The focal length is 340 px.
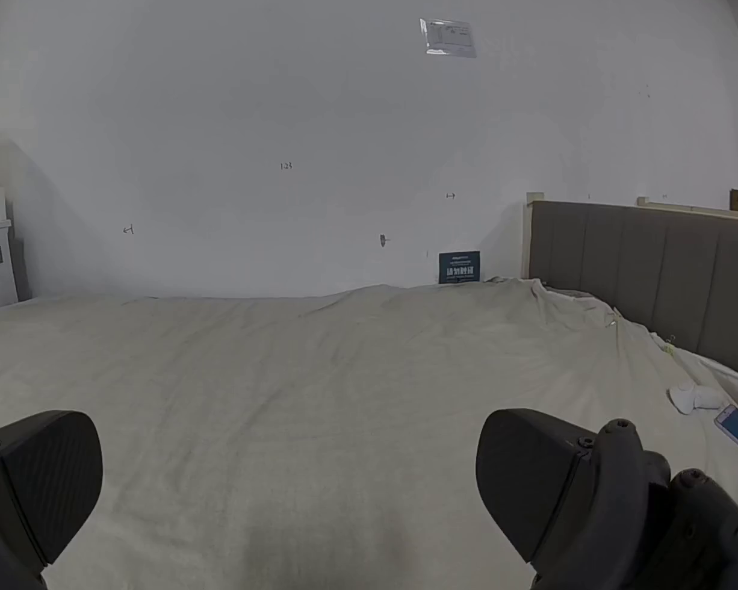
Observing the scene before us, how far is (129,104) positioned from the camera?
0.923 metres

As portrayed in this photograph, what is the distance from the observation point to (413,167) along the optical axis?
1193 mm

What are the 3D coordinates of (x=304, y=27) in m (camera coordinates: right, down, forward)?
(-0.189, -0.972, 0.973)

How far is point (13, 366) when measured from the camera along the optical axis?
0.464 metres

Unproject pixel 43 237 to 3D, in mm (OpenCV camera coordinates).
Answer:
(-1386, -201, 982)

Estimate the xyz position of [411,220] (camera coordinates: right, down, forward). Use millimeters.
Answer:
(162, -269, 1245)

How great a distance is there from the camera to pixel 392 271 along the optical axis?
50.49 inches

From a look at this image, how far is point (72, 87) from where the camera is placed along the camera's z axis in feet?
2.732

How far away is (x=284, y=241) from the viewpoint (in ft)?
3.876

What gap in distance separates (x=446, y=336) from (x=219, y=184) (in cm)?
90.8

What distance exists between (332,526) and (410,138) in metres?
1.186

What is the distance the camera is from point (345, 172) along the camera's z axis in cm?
115.5

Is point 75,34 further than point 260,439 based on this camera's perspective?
Yes

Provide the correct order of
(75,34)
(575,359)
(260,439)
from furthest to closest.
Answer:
(75,34) > (575,359) > (260,439)

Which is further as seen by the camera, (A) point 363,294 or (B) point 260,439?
(A) point 363,294

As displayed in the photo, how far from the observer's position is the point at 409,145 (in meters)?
1.169

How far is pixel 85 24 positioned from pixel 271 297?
1.470m

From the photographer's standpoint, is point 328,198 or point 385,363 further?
point 328,198

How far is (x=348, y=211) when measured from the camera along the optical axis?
1.195 m

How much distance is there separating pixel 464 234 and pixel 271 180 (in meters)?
0.756

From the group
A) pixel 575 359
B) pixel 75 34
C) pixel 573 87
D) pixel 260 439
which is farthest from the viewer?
pixel 573 87

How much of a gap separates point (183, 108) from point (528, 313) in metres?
1.327

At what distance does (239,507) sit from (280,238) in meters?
0.973
